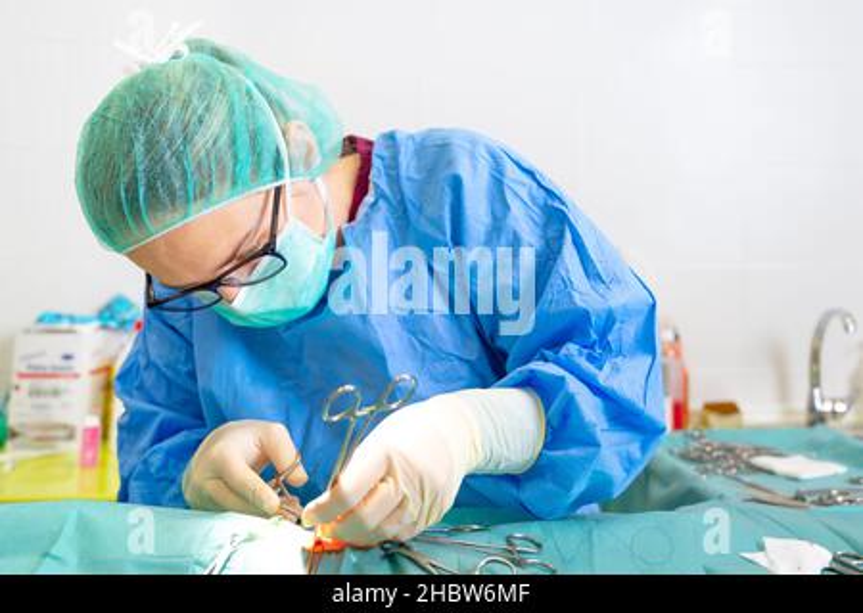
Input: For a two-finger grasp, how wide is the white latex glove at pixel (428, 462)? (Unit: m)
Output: 0.090 m
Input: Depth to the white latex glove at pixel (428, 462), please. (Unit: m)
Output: 1.054 m
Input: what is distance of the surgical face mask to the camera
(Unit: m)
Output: 1.199 m
